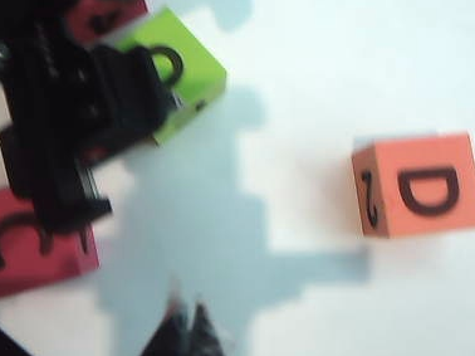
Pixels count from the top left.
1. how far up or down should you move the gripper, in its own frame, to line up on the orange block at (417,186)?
It's 111mm down in the gripper's frame.
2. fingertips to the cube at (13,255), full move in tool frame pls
Move 104mm left, 128mm down and 131mm forward.
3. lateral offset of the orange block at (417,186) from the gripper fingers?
95mm right, more or less.
